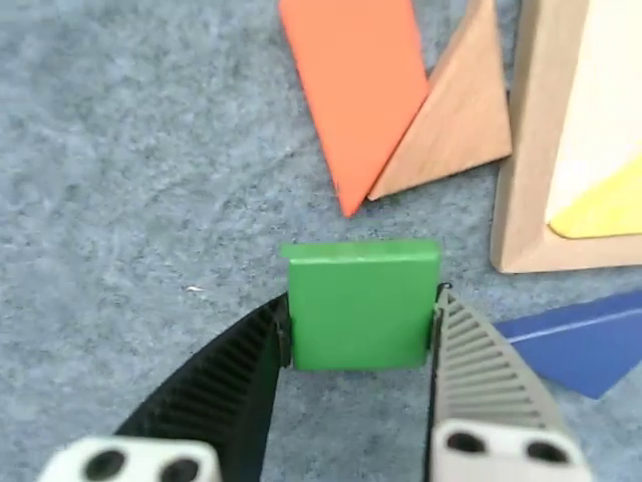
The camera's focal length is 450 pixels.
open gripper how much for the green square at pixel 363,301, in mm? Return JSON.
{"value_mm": 38}
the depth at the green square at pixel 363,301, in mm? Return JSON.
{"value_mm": 118}
